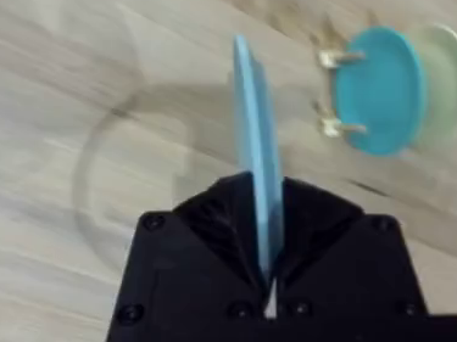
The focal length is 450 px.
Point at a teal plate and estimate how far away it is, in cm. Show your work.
Pixel: (378, 82)
Endpoints: (380, 27), (380, 155)
Size in pixels = 155 - 27 = 128 px
Real size ≈ 11.0 cm
Distance from the camera = focal length · real size / size in pixels = 450 · 11.0 / 128 = 38.7 cm
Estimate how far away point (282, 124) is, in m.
0.443
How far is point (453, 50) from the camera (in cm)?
36.9
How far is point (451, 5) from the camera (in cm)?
47.9
